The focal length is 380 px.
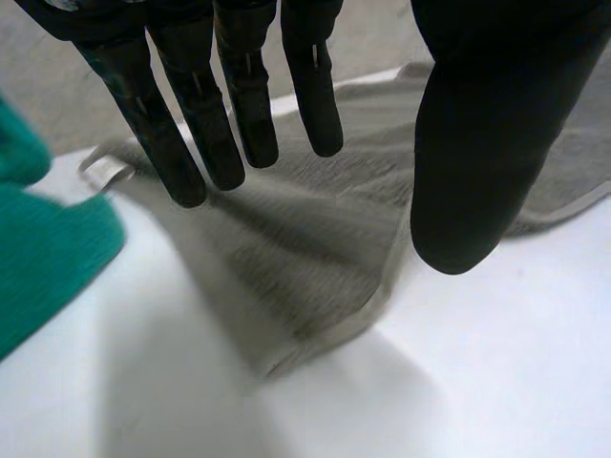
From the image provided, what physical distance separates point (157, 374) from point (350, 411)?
0.465ft

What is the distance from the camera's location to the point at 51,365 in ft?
0.919

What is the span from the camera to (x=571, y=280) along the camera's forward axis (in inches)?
13.06

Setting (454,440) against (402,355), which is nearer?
(454,440)

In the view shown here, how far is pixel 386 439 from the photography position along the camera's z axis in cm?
23.1

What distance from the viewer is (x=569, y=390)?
252 mm

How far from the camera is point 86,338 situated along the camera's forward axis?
0.298m

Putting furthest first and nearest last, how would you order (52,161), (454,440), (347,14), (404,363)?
(347,14) → (52,161) → (404,363) → (454,440)

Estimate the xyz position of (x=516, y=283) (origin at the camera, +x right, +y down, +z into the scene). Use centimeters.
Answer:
(18.5, 4.6, 32.8)

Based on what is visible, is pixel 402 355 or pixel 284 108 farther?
pixel 284 108

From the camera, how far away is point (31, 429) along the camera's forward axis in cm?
24.4

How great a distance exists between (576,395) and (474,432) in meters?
0.079

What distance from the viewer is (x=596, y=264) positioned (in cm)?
34.7

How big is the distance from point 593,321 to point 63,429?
39.6 cm

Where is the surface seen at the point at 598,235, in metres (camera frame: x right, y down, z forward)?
(0.299, 0.003, 0.380)

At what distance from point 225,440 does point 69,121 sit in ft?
1.794

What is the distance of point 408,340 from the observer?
28.6cm

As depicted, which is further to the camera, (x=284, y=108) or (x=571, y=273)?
(x=284, y=108)

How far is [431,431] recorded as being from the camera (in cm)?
23.4

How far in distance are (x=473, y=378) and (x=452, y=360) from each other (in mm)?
18

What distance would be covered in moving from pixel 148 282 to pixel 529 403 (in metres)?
0.310

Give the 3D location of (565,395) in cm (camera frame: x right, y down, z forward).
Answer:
(17.4, 11.0, 25.0)

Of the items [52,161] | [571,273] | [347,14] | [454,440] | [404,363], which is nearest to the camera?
[454,440]
